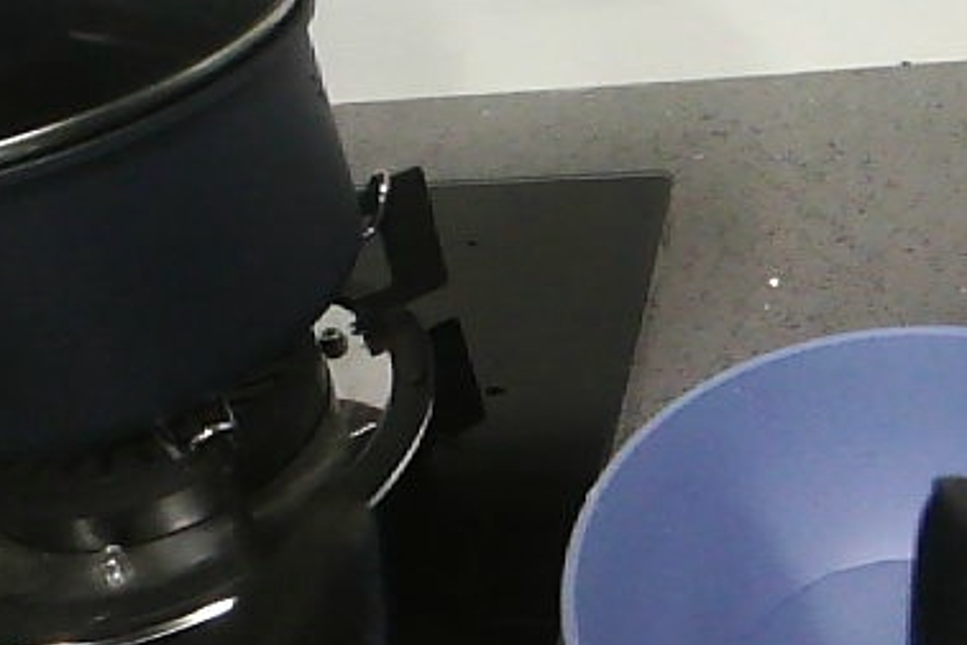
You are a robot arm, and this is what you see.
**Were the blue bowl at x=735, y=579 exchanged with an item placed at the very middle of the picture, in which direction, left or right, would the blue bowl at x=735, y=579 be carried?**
left

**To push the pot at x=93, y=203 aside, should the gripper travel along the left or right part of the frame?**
left

